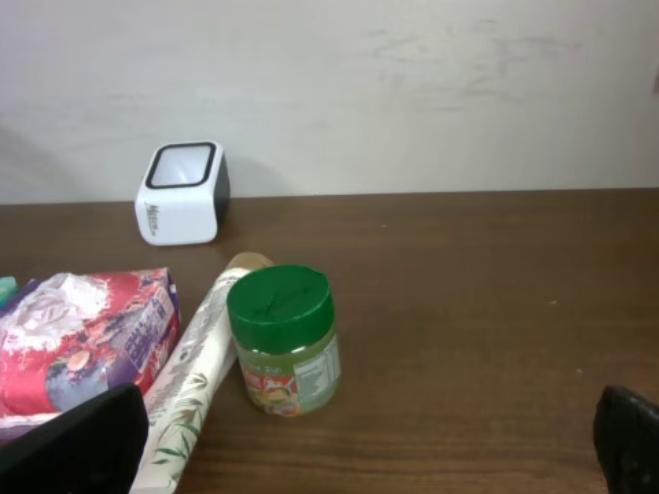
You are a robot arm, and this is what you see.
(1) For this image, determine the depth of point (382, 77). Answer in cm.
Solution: roughly 55.3 cm
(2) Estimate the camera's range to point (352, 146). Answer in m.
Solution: roughly 0.600 m
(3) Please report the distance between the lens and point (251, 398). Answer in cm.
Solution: roughly 31.2 cm
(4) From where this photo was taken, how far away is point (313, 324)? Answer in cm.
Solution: roughly 27.0 cm
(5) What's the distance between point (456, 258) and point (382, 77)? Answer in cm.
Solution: roughly 25.2 cm
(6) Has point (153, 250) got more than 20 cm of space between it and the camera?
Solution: yes
